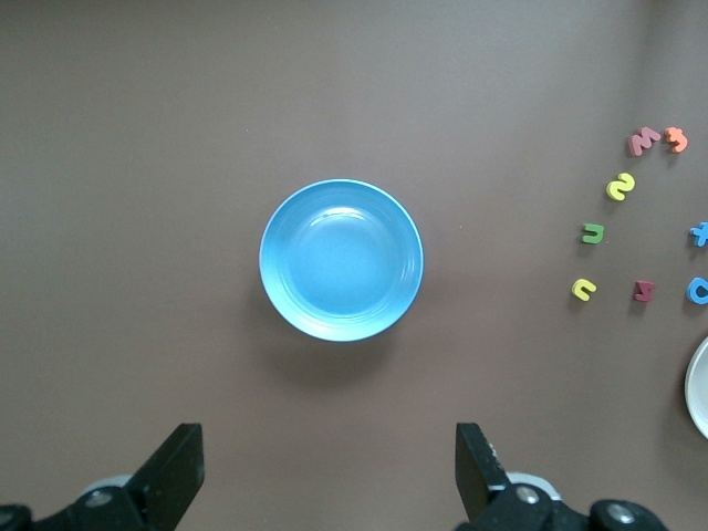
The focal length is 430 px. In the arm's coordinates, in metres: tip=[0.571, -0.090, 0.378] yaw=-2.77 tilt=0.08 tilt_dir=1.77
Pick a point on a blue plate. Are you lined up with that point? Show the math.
Blue plate: pixel (340, 246)
Where the gripper would land: (353, 268)
Error right in the image ≈ -0.016 m
Error up in the image ≈ 0.028 m
Image right, in the arm's axes = (cos(yaw), sin(yaw)) = (cos(-2.77), sin(-2.77)) = (-0.932, -0.363)
Image up, in the arm's axes = (-sin(yaw), cos(yaw)) = (0.363, -0.932)
Move = error right × image right + error up × image up = -0.016 × (-0.932, -0.363) + 0.028 × (0.363, -0.932) = (0.025, -0.020) m
New position = tip + move = (0.571, -0.090) + (0.025, -0.020) = (0.596, -0.110) m
Length of the move = √(0.025² + (-0.020)²) = 0.032 m
Lined up (within 0.02 m)? 0.032 ≥ 0.02, so no
